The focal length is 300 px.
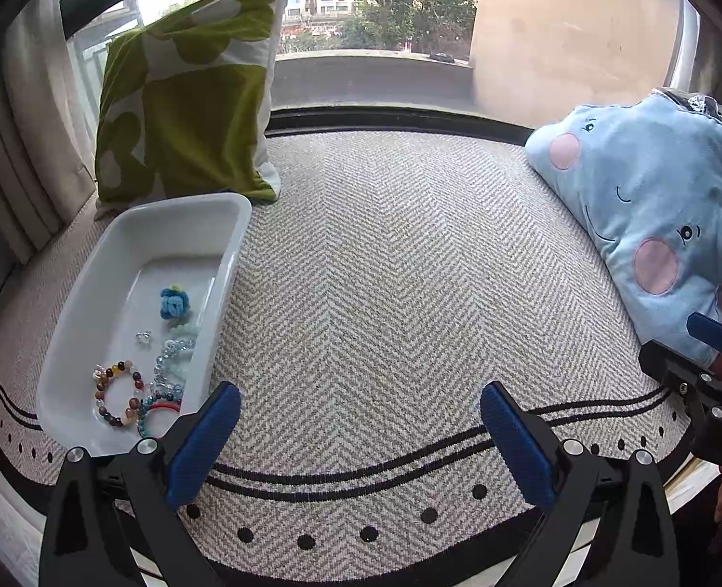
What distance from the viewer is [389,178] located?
0.420 meters

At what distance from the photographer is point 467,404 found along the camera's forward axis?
23.7 cm

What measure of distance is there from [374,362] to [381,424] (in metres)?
0.056

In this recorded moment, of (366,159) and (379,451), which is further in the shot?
(366,159)

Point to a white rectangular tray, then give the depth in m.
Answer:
[119,247], 0.279 m

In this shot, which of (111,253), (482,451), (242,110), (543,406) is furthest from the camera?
(242,110)

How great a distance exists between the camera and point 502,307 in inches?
11.68

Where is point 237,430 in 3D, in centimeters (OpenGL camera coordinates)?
(-10.5, -11.6, -21.9)

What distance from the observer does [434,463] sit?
0.684ft

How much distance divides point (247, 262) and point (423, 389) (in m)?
0.234

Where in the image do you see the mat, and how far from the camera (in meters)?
(384,286), 0.307 meters

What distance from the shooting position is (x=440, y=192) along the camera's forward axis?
407mm

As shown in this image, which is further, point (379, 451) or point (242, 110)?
point (242, 110)

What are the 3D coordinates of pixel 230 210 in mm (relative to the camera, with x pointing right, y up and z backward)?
(-138, 89, -285)

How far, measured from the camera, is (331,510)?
186mm

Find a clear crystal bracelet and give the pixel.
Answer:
(169, 365)

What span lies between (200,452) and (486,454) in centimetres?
22.8

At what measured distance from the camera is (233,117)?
12.59 inches

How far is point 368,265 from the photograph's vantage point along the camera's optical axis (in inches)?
12.72

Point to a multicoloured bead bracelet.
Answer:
(114, 397)

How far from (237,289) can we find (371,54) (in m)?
0.505
